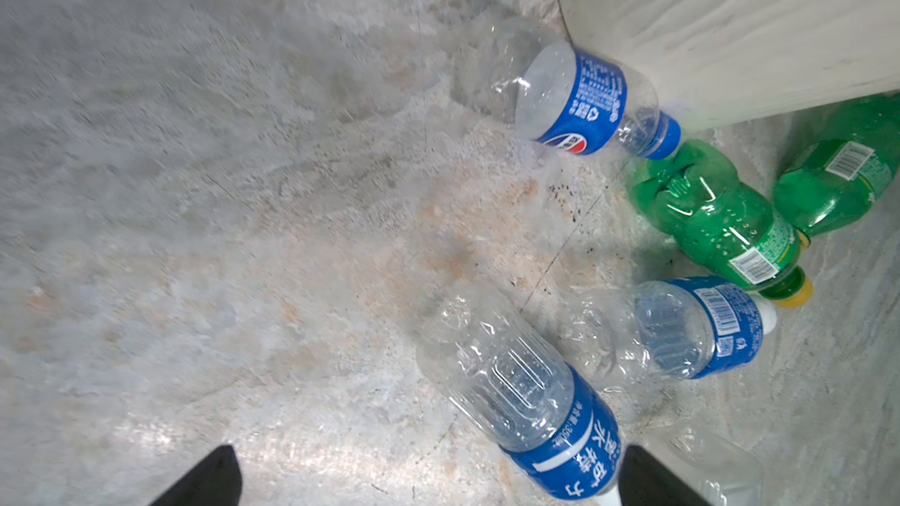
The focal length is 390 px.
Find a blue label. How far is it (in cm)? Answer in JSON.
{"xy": [572, 466], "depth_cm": 21.4}
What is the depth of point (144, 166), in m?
0.21
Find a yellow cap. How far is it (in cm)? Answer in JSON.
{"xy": [802, 295], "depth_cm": 30.3}
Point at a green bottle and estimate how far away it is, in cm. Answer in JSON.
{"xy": [689, 192], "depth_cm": 26.7}
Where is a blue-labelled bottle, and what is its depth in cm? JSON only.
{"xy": [502, 373], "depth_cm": 21.1}
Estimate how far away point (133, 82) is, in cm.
20.5
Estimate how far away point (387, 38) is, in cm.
24.9
